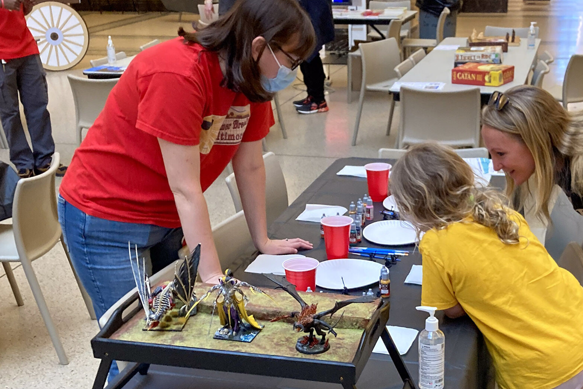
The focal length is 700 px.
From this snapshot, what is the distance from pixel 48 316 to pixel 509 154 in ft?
6.71

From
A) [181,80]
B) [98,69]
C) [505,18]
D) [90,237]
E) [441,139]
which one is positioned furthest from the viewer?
[505,18]

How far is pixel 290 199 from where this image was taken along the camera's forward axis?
4.59 m

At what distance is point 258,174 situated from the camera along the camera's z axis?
6.80 feet

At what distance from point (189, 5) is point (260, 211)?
13.0 meters

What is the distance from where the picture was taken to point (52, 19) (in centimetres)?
919

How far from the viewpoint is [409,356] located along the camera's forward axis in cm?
155

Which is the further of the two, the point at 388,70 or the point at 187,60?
the point at 388,70

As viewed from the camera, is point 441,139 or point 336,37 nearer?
point 441,139

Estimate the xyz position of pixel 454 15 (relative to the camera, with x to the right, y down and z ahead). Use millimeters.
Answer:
(2264, -2478, 9762)

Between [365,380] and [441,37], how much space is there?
6.48m

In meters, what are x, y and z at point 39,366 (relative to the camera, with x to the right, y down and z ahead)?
(-1.06, 0.72, 2.94)

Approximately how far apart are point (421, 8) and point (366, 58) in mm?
4998

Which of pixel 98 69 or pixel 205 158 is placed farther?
pixel 98 69

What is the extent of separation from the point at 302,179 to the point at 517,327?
3442mm

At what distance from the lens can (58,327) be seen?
3.25 m

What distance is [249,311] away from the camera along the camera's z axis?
4.36 ft

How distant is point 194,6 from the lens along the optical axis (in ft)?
46.9

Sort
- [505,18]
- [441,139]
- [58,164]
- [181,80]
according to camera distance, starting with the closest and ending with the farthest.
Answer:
[181,80], [58,164], [441,139], [505,18]

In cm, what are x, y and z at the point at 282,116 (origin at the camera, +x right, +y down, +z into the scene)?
(-8, -76, 682)

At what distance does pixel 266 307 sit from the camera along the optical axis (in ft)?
4.42

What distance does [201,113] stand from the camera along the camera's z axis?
5.38 ft

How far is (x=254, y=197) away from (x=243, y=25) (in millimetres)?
611
